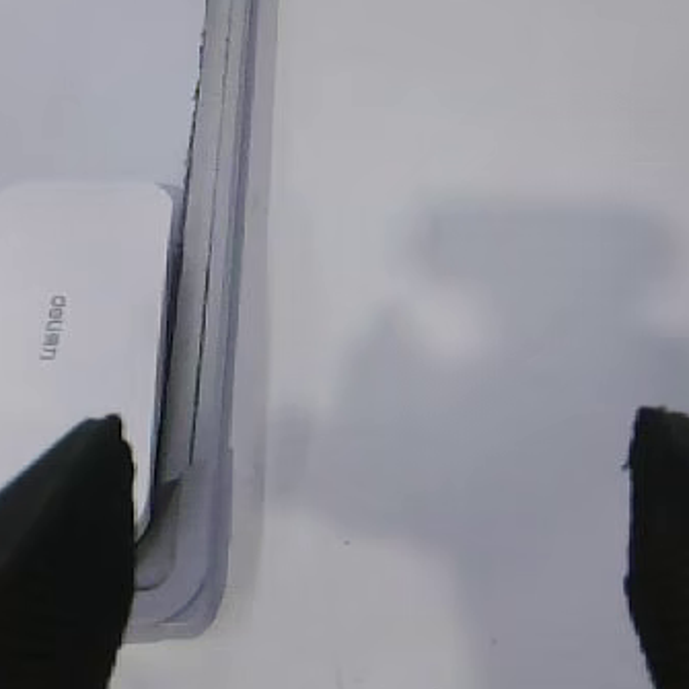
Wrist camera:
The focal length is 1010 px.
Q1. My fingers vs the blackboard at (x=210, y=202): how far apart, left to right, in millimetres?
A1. 59 mm left

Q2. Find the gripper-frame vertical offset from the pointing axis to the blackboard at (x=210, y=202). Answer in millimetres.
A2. 61 mm down

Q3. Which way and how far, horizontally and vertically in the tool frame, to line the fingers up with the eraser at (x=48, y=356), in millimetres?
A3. 98 mm left, then 80 mm down

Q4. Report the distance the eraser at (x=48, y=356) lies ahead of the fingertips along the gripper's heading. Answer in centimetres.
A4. 17.3 cm

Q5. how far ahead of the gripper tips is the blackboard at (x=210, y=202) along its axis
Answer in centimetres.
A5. 25.6 cm

